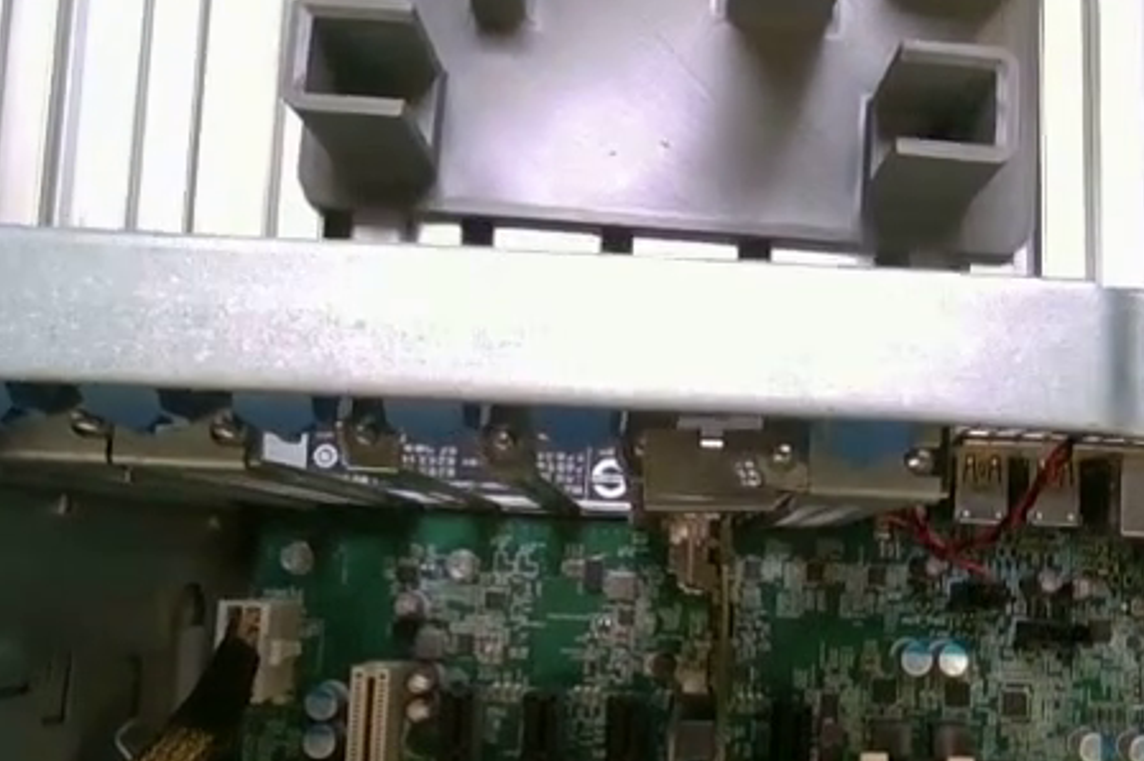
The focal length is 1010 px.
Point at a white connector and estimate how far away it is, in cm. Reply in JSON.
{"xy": [261, 621], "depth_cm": 22.9}
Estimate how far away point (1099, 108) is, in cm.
29.8
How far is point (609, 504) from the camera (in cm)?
24.1
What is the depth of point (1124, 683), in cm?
25.6
